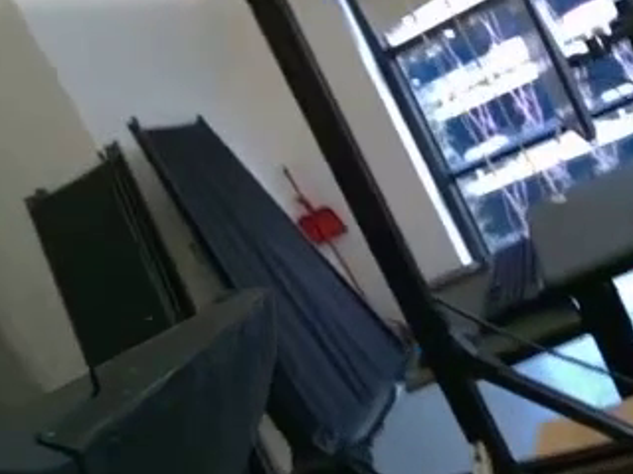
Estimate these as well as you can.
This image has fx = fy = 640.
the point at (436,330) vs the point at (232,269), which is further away point at (232,269)
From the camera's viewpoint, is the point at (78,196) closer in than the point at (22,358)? yes
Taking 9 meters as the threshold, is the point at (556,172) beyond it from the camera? no
